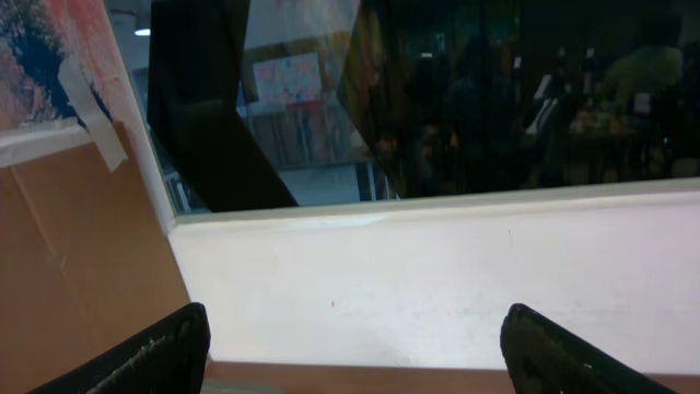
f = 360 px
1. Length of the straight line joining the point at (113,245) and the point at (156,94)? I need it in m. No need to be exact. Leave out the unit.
0.31
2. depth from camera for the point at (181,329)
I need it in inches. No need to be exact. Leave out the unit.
3
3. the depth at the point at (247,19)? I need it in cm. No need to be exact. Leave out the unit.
63
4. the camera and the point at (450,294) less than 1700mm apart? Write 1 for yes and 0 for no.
1
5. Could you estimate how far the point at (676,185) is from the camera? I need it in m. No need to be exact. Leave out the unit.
0.57
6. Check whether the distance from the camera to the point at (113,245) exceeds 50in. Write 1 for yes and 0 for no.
0
